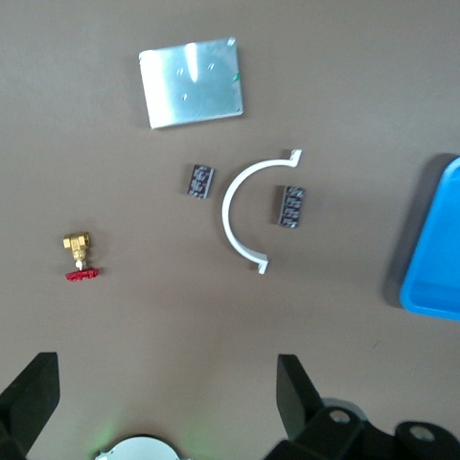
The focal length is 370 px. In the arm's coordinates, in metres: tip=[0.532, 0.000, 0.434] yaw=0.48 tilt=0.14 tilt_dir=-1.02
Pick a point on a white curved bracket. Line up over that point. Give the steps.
White curved bracket: at (250, 254)
Where the gripper would land: (181, 209)
Offset right in the picture ≈ 0.109 m
Offset up in the picture ≈ -0.070 m
Picture right, in the arm's axes = (cos(yaw), sin(yaw)) = (cos(0.48), sin(0.48)) = (0.887, 0.462)
Picture up, in the arm's axes = (-sin(yaw), cos(yaw)) = (-0.462, 0.887)
Move = offset right × picture right + offset up × picture up = 0.109 × (0.887, 0.462) + (-0.070) × (-0.462, 0.887) = (0.129, -0.012) m
Target = tip + move = (0.532, 0.000) + (0.129, -0.012) = (0.661, -0.012) m
Distance to move = √(0.129² + (-0.012)²) = 0.130 m
Lined up already (within 0.02 m)? 0.130 ≥ 0.02, so no
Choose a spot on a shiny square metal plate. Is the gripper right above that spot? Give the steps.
Shiny square metal plate: at (193, 79)
Where the gripper would land: (181, 209)
Offset right in the picture ≈ 0.021 m
Offset up in the picture ≈ 0.188 m
Picture right, in the arm's axes = (cos(yaw), sin(yaw)) = (cos(0.48), sin(0.48)) = (0.887, 0.462)
Picture up, in the arm's axes = (-sin(yaw), cos(yaw)) = (-0.462, 0.887)
Move = offset right × picture right + offset up × picture up = 0.021 × (0.887, 0.462) + 0.188 × (-0.462, 0.887) = (-0.068, 0.176) m
Target = tip + move = (0.532, 0.000) + (-0.068, 0.176) = (0.464, 0.176) m
Distance to move = √((-0.068)² + 0.176²) = 0.189 m
Lined up (within 0.02 m)? 0.189 ≥ 0.02, so no
